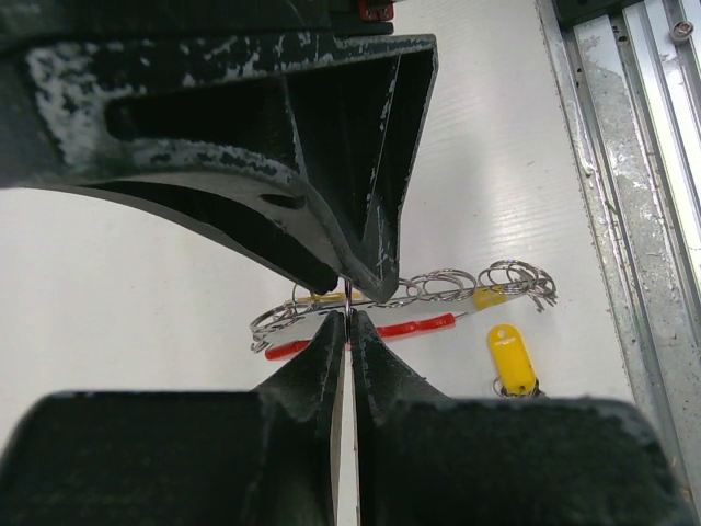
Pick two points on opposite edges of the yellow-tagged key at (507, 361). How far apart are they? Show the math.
Actual size ≈ 2.2 cm
Endpoints: (496, 365), (528, 355)
Apparent size = √((528 − 496)² + (365 − 355)²) = 34 px
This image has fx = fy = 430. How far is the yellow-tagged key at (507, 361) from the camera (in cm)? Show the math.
Distance from the camera = focal length × actual size / apparent size = 430 × 2.2 / 34 = 27.8 cm
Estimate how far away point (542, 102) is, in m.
0.30
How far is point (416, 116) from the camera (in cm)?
12.0
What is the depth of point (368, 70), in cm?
10.0
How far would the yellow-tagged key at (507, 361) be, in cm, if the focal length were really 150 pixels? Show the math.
Distance from the camera = focal length × actual size / apparent size = 150 × 2.2 / 34 = 9.7 cm
